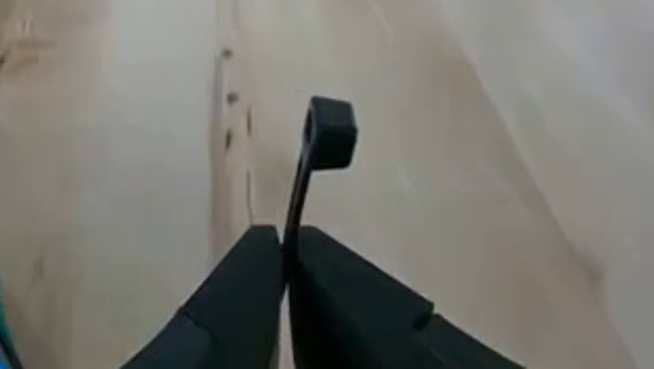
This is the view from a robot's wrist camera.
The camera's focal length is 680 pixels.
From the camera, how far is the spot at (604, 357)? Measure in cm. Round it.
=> ~17 centimeters
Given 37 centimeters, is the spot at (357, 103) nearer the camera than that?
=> yes
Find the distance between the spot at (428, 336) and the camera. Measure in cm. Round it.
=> ~7 centimeters
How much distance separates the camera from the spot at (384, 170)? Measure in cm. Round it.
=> ~22 centimeters
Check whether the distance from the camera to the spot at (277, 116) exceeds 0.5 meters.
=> no
